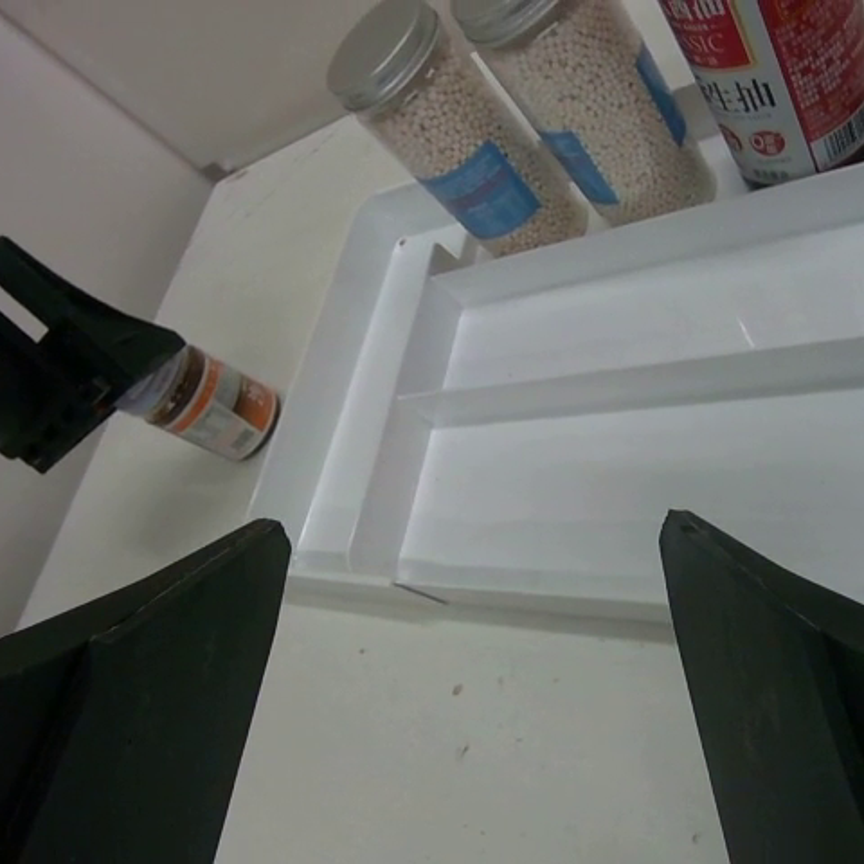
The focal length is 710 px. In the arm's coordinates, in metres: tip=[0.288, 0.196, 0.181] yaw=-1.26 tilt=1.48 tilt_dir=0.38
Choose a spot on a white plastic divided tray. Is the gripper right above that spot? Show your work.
White plastic divided tray: pixel (738, 360)
Spot straight below the gripper: (741, 684)
Offset right in the picture ≈ 0.033 m
Offset up in the picture ≈ 0.116 m
Picture right, in the arm's axes = (cos(yaw), sin(yaw)) = (cos(-1.26), sin(-1.26)) = (0.306, -0.952)
Picture up, in the arm's axes = (-sin(yaw), cos(yaw)) = (0.952, 0.306)
Move = offset right × picture right + offset up × picture up = 0.033 × (0.306, -0.952) + 0.116 × (0.952, 0.306) = (0.121, 0.004) m
New position = tip + move = (0.288, 0.196) + (0.121, 0.004) = (0.409, 0.200) m
Distance to move = √(0.121² + 0.004²) = 0.121 m
Lined up (within 0.02 m)? 0.121 ≥ 0.02, so no
